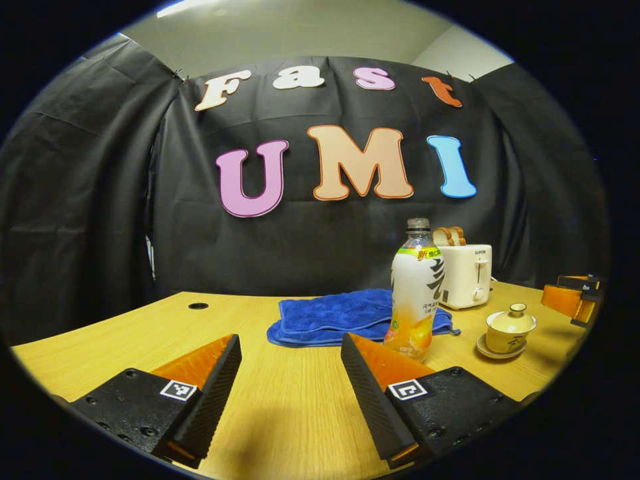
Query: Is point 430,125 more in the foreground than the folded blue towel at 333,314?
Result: no
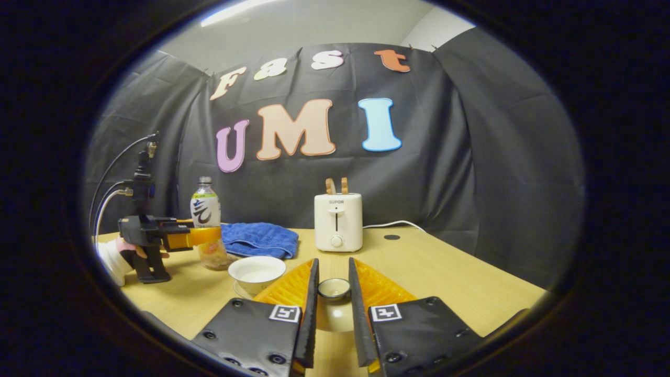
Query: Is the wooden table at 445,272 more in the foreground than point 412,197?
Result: yes
